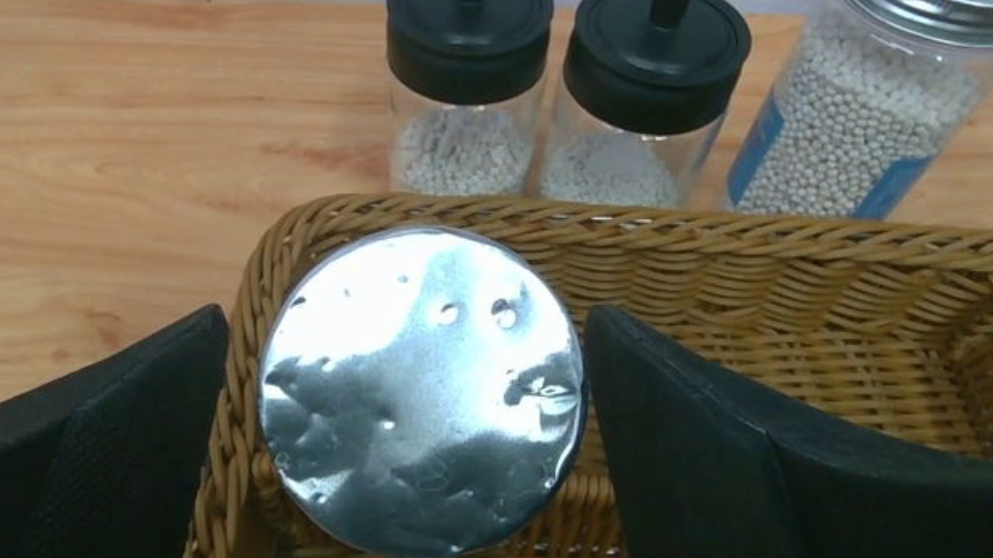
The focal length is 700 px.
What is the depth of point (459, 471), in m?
0.11
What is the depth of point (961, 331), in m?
0.26
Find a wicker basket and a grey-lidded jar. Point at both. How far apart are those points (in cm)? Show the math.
Wicker basket: at (903, 323), depth ~ 27.1 cm
Grey-lidded jar: at (423, 387), depth ~ 11.7 cm
Difference across the image ~ 19.2 cm
Depth difference = 27.1 - 11.7 = 15.4 cm
Total distance = sqrt(difference across the image**2 + depth difference**2) = sqrt(19.2**2 + 15.4**2) = 24.6 cm
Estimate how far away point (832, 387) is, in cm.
26.9
